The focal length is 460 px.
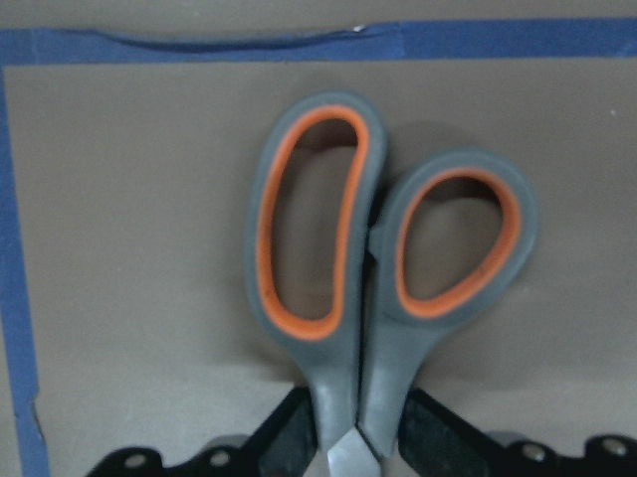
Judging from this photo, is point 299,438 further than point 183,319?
No

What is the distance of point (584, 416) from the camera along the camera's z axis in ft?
0.46

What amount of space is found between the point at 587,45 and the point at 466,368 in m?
0.10

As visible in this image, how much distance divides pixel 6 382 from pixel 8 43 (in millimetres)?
104

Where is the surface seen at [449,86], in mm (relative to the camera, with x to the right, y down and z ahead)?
(35, -41, 125)

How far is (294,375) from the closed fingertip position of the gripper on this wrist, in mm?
31

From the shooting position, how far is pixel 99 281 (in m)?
0.14

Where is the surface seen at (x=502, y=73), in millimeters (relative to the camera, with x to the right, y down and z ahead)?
(49, -45, 123)

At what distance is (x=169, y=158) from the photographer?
0.13m

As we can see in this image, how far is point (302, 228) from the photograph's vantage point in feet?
0.44

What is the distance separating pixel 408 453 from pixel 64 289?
4.47 inches

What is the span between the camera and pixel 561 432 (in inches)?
5.57

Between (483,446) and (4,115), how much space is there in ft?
0.51

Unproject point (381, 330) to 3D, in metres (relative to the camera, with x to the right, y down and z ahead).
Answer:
(0.017, 0.025, 0.127)

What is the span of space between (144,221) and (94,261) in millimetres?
21

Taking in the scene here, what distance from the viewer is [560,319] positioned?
135mm

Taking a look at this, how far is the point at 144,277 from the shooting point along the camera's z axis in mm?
139

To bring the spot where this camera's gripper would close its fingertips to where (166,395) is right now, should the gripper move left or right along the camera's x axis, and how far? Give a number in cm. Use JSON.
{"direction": "left", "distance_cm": 6.1}

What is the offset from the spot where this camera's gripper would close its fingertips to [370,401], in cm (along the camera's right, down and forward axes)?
(0.2, -1.3, -3.1)

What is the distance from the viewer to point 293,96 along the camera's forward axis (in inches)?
5.01

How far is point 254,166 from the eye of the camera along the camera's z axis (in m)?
0.13
